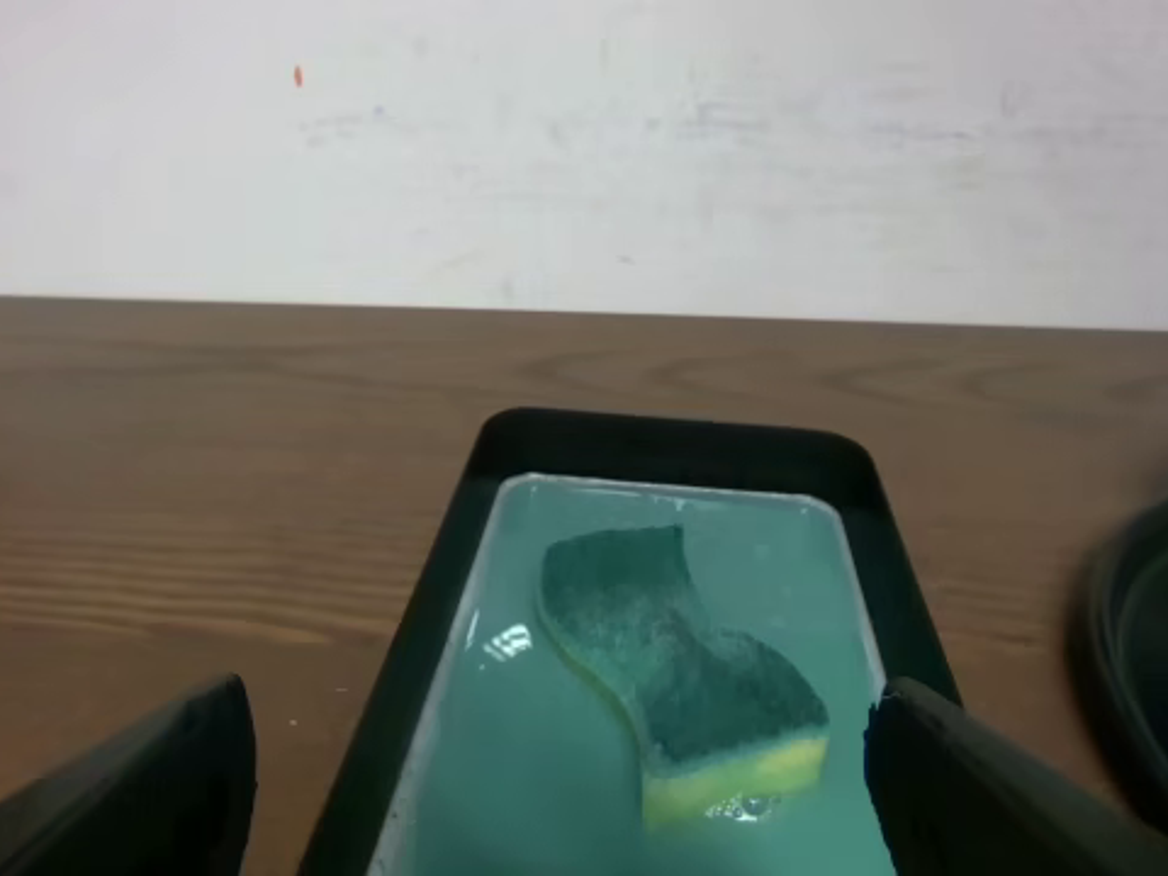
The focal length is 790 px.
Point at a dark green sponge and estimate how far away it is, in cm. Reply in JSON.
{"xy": [721, 706], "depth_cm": 26.0}
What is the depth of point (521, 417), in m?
0.400
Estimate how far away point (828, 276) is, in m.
0.591
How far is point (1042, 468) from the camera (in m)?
0.442
